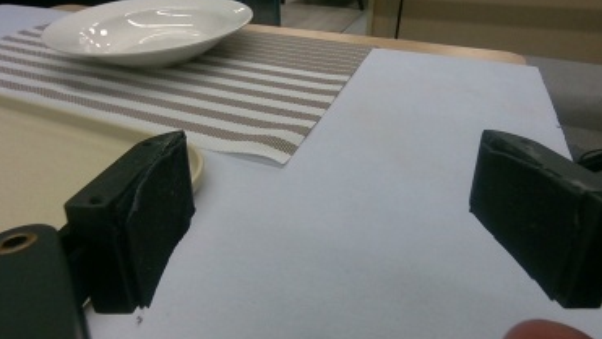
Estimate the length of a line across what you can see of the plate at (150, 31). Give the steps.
Physical size: about 19.6 cm
Edges: (44, 31), (234, 31)
Apparent size = 234 - 44 = 190 px
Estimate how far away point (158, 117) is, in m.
0.282
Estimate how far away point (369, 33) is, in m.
1.528
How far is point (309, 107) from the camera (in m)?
0.292
